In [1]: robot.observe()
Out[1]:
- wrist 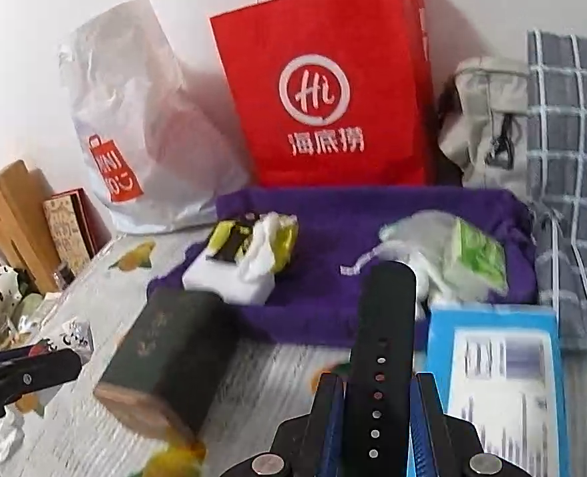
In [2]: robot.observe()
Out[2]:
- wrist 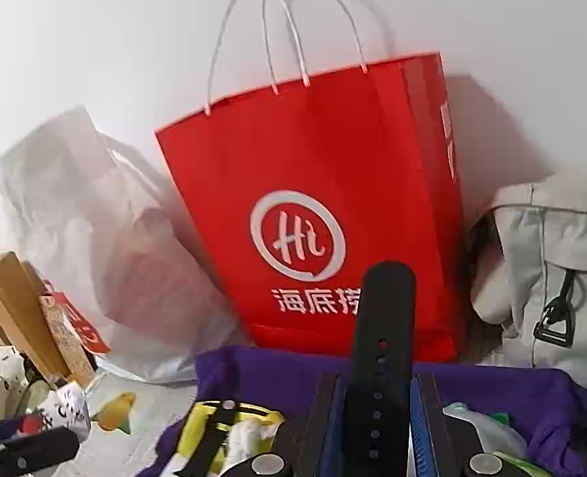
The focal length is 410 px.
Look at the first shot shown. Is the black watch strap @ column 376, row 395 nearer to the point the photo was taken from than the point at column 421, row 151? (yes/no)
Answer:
Yes.
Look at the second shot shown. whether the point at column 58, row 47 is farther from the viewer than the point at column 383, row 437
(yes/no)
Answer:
Yes.
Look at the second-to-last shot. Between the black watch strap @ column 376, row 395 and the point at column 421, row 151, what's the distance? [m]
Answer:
Approx. 0.390 meters.
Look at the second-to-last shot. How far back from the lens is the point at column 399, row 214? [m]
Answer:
Approx. 0.461 meters.
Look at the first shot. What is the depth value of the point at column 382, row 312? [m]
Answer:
Approx. 0.135 meters.
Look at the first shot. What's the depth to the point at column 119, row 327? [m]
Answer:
Approx. 0.451 meters.
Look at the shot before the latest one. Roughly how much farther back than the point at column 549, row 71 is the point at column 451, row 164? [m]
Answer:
Approx. 0.186 meters.
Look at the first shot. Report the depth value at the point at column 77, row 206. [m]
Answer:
Approx. 0.892 meters.
